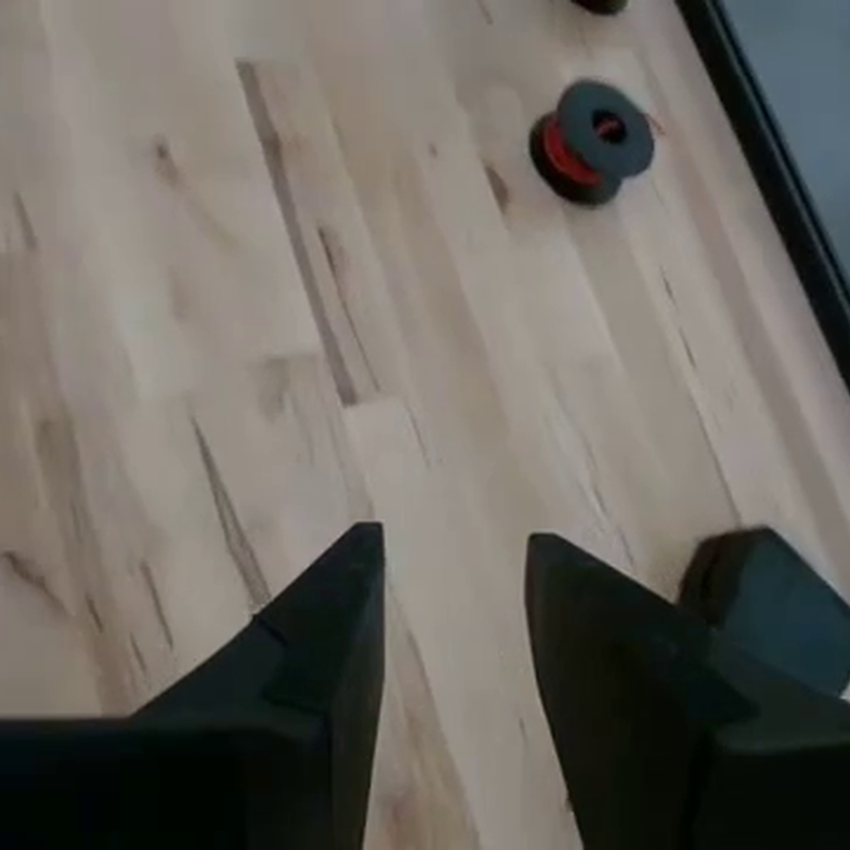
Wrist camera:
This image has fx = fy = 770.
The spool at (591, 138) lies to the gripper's right.
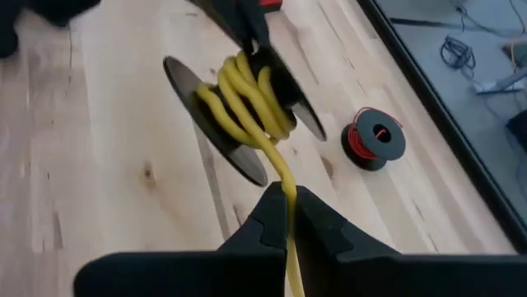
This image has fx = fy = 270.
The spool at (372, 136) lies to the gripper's right.
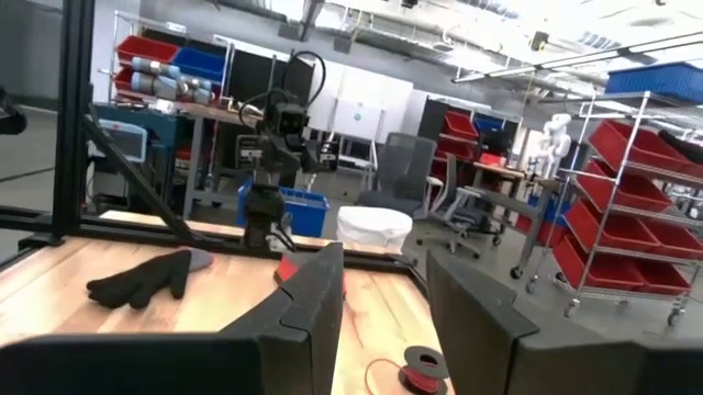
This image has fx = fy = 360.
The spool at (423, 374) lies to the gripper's right.
